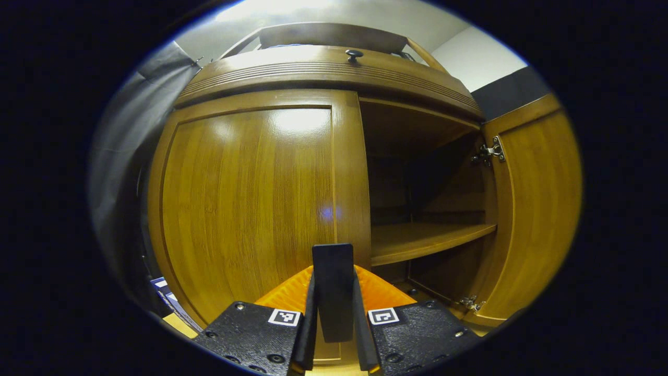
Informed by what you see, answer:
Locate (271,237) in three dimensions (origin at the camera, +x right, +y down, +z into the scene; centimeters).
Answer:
(-5.3, 4.6, 13.0)

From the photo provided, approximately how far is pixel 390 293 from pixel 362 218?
2.97 inches

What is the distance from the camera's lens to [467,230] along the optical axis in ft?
0.724

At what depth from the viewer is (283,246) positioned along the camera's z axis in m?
0.130

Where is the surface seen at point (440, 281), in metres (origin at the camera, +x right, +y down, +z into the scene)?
(0.310, 0.302, 0.341)

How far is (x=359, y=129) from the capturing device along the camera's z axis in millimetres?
155

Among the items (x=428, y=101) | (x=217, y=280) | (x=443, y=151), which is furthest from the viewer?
(x=443, y=151)

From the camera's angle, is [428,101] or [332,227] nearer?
[332,227]

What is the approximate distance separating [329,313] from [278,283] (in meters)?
0.056

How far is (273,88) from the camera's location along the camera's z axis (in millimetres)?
154

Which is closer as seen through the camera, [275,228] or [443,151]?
[275,228]

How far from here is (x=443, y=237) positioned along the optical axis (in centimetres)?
20.7

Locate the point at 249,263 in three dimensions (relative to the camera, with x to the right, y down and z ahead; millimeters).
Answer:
(-76, 75, 123)

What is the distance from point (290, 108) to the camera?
15.1 cm

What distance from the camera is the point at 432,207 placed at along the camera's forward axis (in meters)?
0.402

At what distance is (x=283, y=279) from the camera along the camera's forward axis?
124 mm

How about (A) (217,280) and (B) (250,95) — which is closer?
(A) (217,280)

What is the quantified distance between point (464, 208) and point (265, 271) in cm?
38.4

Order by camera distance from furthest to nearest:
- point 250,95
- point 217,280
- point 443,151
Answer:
point 443,151, point 250,95, point 217,280

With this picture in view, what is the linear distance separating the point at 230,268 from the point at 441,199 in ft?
1.485

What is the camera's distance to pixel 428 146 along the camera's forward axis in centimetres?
34.8

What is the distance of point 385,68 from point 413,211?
1.482 feet

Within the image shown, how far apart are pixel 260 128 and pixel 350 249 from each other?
0.146 m
